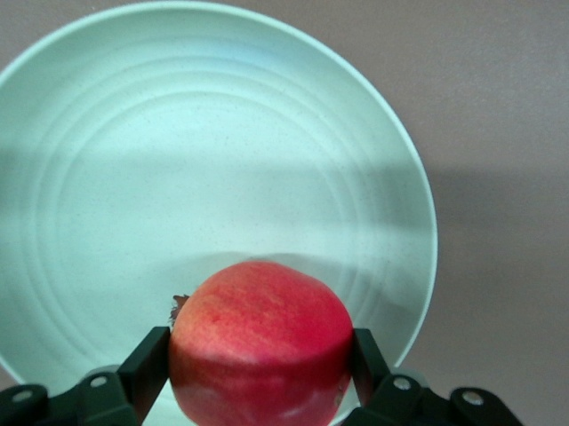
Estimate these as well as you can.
Distance of the pomegranate at column 260, row 342 from the lens?
That's 125mm.

Distance of the green plate at column 213, row 143 from the lens?
That's 167mm.

Distance of the surface at column 144, row 177 from the lens?
That's 171mm.

Distance of the surface at column 96, row 235 from the lens?
That's 178mm.

Distance of the surface at column 520, row 185 from the lens?
That's 179mm.

Distance of the surface at column 78, row 192 from the lens?
That's 171mm.

If I'm looking through this camera, how far away is the surface at column 131, row 204?
Depth: 174mm.

Tell me the distance from the viewpoint to the surface at column 275, row 148.
Depth: 168mm.

